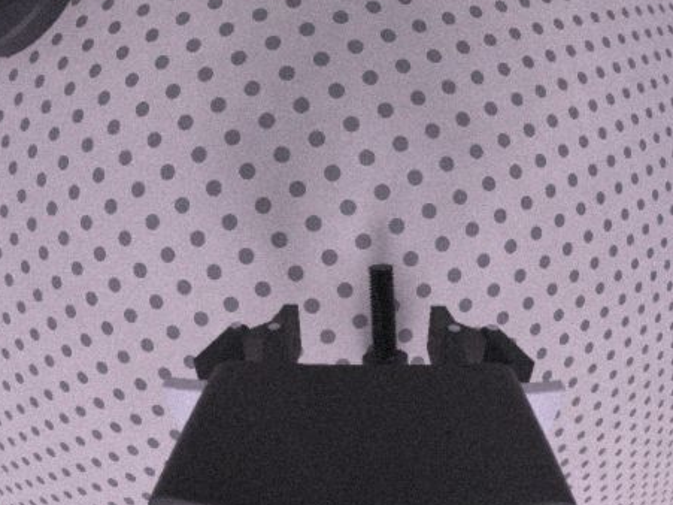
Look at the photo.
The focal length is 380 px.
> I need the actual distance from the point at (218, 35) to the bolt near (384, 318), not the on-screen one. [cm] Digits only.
15.9
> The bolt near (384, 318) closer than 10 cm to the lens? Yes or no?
No.
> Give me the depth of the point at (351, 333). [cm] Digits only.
19.0
